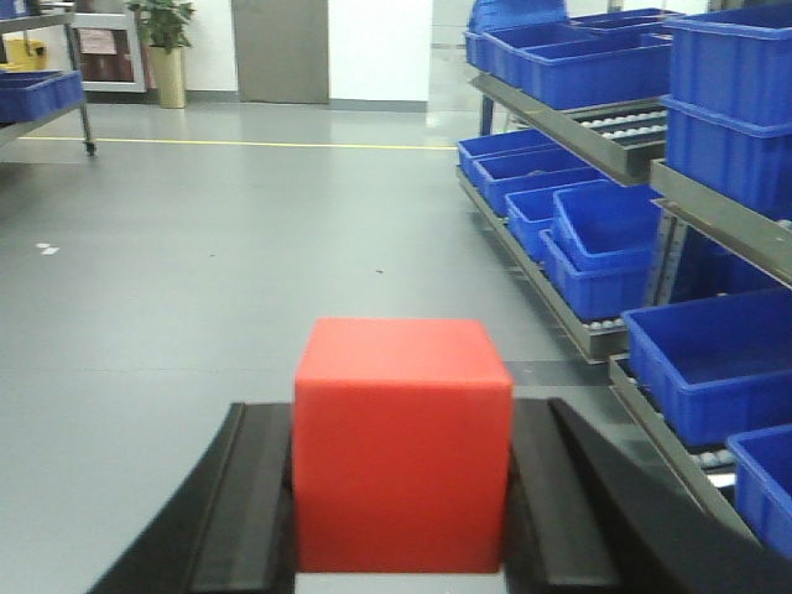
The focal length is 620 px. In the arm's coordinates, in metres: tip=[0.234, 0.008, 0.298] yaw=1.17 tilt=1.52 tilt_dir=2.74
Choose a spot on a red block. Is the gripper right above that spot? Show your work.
Red block: pixel (402, 439)
Where the gripper would land: (393, 430)
Error right in the picture ≈ 0.002 m
Error up in the picture ≈ -0.009 m
Picture right, in the arm's axes = (cos(yaw), sin(yaw)) = (cos(1.17), sin(1.17)) = (0.390, 0.921)
Picture up, in the arm's axes = (-sin(yaw), cos(yaw)) = (-0.921, 0.390)
Move = error right * picture right + error up * picture up = 0.002 * (0.390, 0.921) + (-0.009) * (-0.921, 0.390) = (0.009, -0.002) m
Target = tip + move = (0.234, 0.008) + (0.009, -0.002) = (0.243, 0.006) m
Distance to move = sqrt(0.009^2 + (-0.002)^2) = 0.009 m
Lined up (within 0.02 m)? 0.009 < 0.02, so yes
